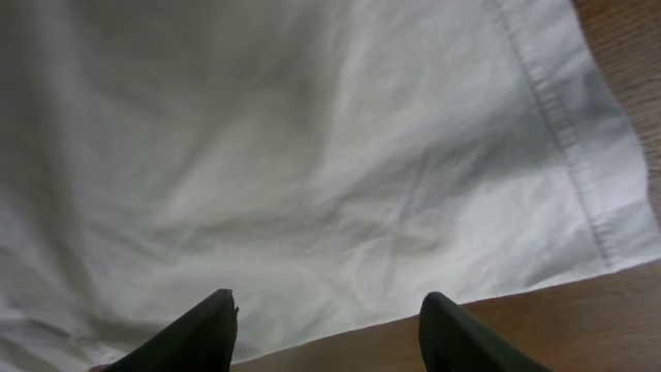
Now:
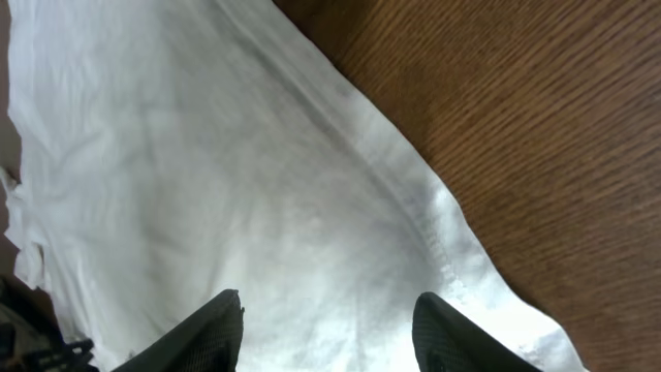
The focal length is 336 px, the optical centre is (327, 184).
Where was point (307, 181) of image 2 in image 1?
[394, 29]
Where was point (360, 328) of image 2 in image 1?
[401, 208]
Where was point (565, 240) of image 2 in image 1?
out of view
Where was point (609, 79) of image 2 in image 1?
out of view
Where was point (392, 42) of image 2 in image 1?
out of view
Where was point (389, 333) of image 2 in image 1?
[436, 213]
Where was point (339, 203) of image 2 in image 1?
[431, 63]
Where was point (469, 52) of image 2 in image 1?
out of view
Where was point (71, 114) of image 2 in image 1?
out of view
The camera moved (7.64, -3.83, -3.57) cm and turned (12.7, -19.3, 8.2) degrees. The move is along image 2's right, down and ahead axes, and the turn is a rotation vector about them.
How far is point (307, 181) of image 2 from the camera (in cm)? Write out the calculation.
Match in image 1: (394, 29)
Lens distortion: small
Corrected for the turn = (394, 29) rotated by (-12.7, 19.3, -8.2) degrees = (494, 84)
Shift in x = 494 - 307 = 187 px
Pixels from centre = 494 - 327 = 167 px
Depth = (focal length × move right - pixels from centre × move ahead) / shift = (336 × 7.64 - 167 × (-3.57)) / 187 = (2567.04 - (-596.19)) / 187 = 3163.23 / 187 = 16.9 cm
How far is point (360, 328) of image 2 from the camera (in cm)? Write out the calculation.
Match in image 1: (401, 208)
Lens distortion: small
Corrected for the turn = (401, 208) rotated by (-12.7, 19.3, -8.2) degrees = (551, 273)
Shift in x = 551 - 360 = 191 px
Pixels from centre = 551 - 327 = 224 px
Depth = (focal length × move right - pixels from centre × move ahead) / shift = (336 × 7.64 - 224 × (-3.57)) / 191 = (2567.04 - (-799.68)) / 191 = 3366.72 / 191 = 17.6 cm
